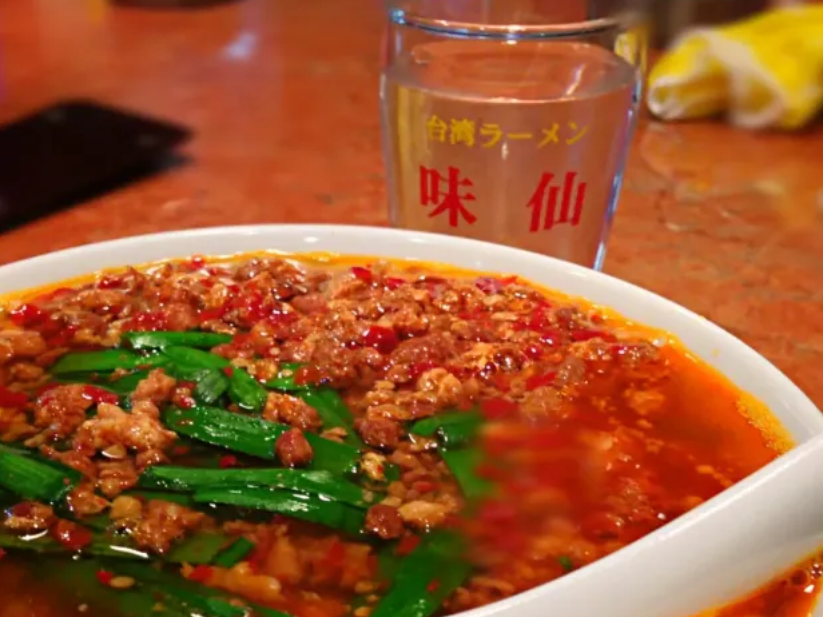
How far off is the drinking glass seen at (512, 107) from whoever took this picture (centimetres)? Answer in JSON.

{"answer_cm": 34.3}

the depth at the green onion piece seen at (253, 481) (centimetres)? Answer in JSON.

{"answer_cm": 26.1}

